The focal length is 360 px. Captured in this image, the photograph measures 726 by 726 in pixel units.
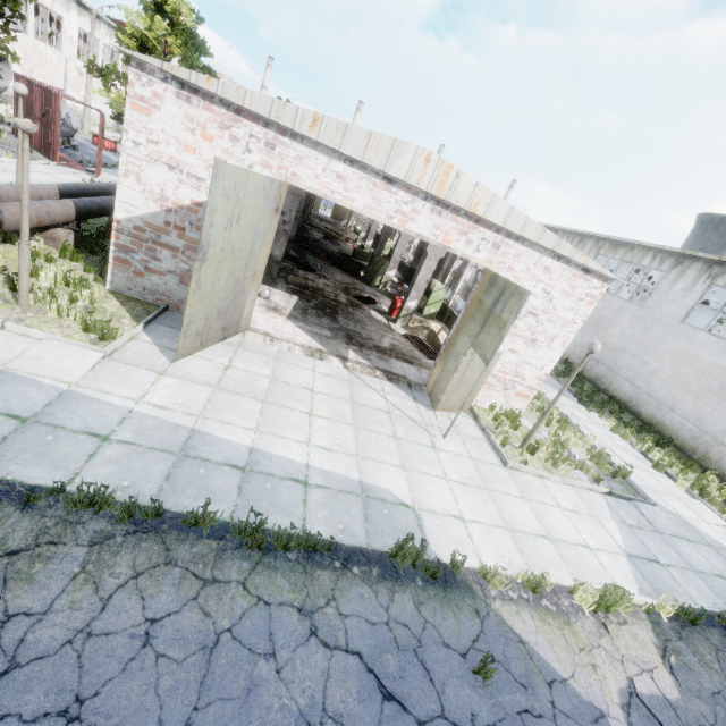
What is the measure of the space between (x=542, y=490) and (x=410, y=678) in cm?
603

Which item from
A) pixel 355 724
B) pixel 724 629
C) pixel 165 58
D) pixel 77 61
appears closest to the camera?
pixel 355 724

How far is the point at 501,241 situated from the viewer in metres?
9.47

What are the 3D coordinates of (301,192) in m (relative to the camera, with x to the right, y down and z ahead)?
(-2.29, -6.32, 13.45)

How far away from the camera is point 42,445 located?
15.7 feet

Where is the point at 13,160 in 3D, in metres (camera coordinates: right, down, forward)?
(-15.17, -8.78, 15.73)

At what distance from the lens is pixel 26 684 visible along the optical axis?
2922 millimetres

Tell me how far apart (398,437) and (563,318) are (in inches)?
249

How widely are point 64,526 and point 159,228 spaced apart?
697 centimetres

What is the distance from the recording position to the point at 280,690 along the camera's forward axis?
3506 mm

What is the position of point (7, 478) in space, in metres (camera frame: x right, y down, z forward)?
(-4.16, 1.35, 4.25)

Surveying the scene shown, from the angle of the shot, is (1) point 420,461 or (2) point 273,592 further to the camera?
(1) point 420,461

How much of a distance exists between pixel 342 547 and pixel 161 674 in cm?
243

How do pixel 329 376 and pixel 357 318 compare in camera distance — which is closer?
pixel 329 376

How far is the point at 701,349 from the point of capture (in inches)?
648

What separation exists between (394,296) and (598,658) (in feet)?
59.6

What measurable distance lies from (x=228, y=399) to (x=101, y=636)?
4179mm

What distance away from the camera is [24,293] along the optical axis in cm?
705

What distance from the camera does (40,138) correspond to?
18.9 meters

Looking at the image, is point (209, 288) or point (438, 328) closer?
point (209, 288)

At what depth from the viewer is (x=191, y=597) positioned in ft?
12.8

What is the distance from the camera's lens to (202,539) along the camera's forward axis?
450 centimetres

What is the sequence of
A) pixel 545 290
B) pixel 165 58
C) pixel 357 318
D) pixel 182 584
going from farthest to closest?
pixel 165 58 → pixel 357 318 → pixel 545 290 → pixel 182 584
